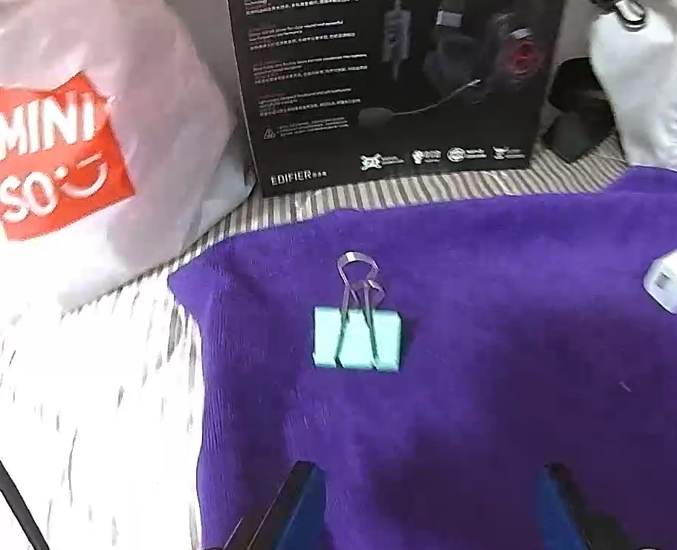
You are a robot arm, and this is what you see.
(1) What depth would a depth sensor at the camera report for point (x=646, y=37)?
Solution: ~248 millimetres
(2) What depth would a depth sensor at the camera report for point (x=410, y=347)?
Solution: ~226 millimetres
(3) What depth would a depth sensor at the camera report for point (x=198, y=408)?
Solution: ~224 millimetres
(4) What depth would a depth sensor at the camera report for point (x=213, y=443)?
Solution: ~171 millimetres
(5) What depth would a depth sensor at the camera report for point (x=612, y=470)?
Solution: ~166 millimetres
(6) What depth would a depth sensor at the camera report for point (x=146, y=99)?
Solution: ~202 millimetres
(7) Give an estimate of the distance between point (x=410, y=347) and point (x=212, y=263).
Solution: ~114 millimetres
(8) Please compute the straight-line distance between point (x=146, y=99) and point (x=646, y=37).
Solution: ~327 millimetres
